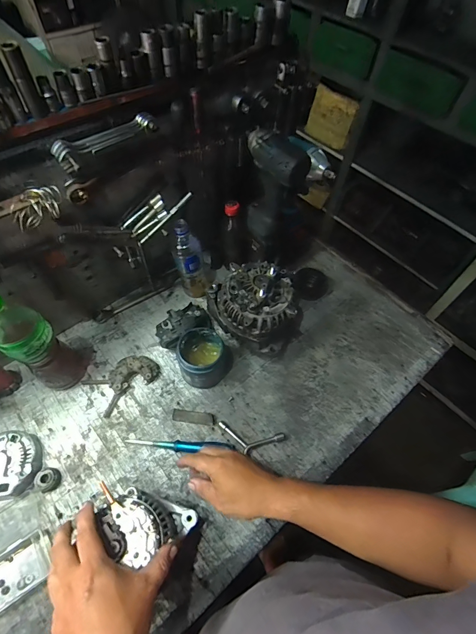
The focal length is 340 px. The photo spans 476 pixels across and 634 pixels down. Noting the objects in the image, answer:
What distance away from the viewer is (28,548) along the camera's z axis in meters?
0.545

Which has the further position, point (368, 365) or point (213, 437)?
point (368, 365)

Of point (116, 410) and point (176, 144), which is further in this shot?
point (116, 410)

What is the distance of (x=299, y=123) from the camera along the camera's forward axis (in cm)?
163.9

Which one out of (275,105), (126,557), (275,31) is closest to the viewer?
(126,557)

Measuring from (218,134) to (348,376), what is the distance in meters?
0.554

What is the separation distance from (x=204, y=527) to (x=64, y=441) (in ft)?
1.000

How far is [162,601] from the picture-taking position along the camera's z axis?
51.2cm

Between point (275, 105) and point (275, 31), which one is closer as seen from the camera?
point (275, 31)

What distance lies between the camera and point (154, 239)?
780mm

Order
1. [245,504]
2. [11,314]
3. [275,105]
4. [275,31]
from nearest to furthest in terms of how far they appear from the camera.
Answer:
1. [245,504]
2. [11,314]
3. [275,31]
4. [275,105]

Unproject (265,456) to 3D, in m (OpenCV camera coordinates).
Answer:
(0.051, 0.261, 0.631)

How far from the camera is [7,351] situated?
1.727 feet

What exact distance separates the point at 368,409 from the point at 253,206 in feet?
1.634

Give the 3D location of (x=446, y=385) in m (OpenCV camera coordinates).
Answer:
(0.921, 0.302, 1.484)

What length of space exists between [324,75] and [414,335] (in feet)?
4.099

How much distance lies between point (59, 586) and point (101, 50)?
65.5cm

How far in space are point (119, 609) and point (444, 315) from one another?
1.345 metres

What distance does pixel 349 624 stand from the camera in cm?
26.7

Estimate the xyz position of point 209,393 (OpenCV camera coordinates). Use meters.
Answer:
(-0.059, 0.157, 0.695)

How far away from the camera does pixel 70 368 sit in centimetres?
65.6

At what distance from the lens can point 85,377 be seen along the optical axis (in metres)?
0.702

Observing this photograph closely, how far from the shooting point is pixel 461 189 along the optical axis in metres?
1.403
